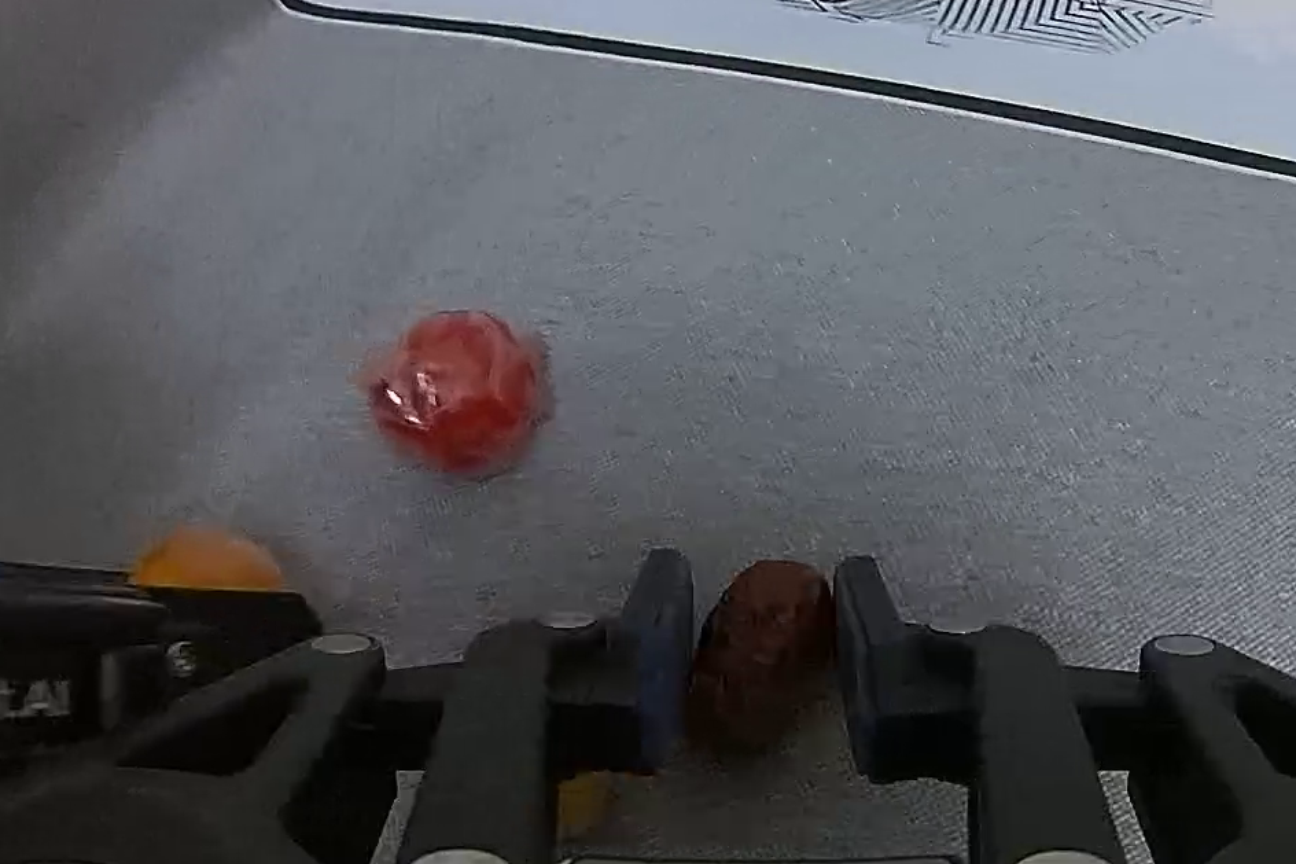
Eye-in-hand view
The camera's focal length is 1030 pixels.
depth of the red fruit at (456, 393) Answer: 18.0 centimeters.
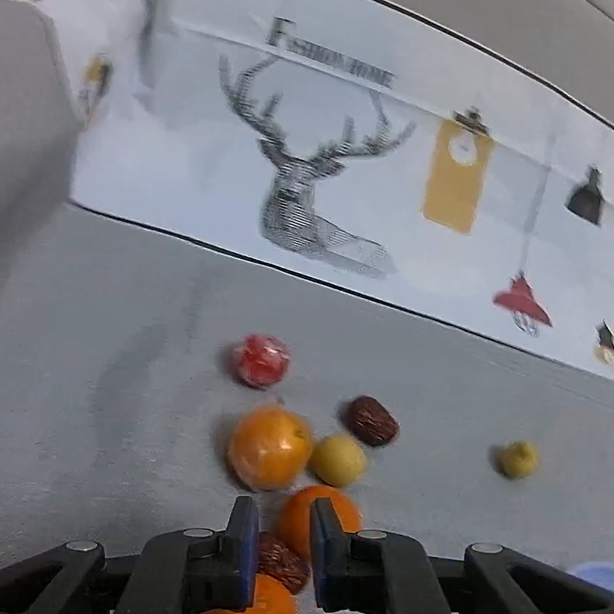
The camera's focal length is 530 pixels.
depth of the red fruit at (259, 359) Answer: 28.8 centimeters.
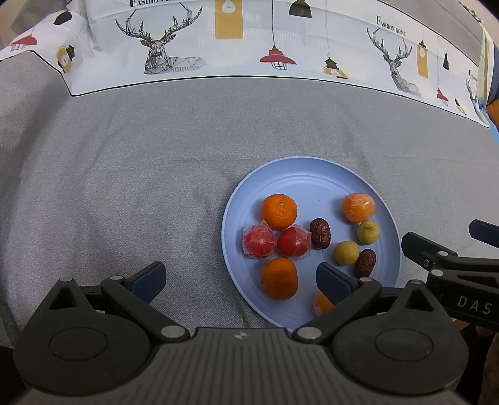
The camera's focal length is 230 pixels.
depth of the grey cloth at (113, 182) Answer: 24.8 centimeters.
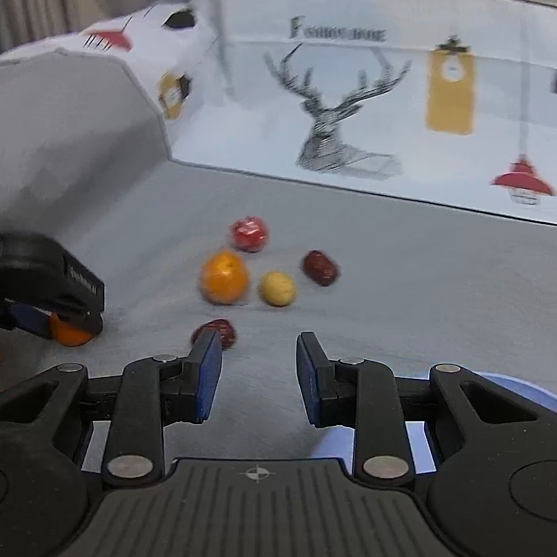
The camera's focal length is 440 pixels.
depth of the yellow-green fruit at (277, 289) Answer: 33.2 centimeters.
